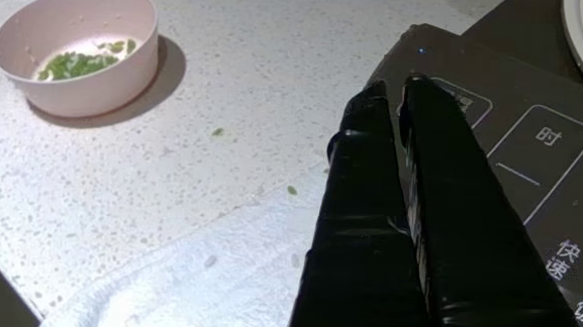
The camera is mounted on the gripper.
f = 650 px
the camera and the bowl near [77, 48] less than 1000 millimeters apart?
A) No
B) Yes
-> B
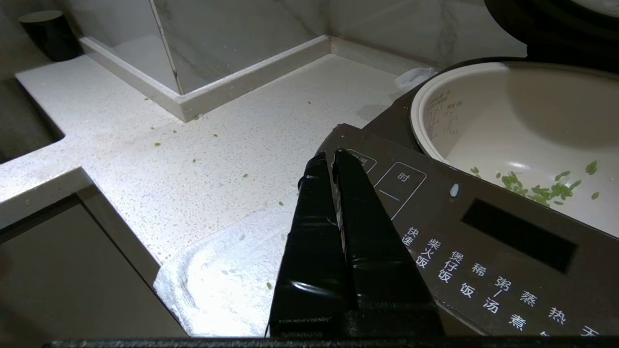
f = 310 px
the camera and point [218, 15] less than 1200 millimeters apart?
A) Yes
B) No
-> A
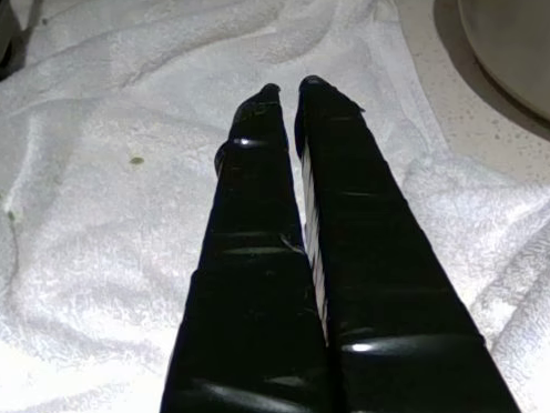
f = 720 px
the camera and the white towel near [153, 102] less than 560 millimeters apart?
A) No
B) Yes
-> B
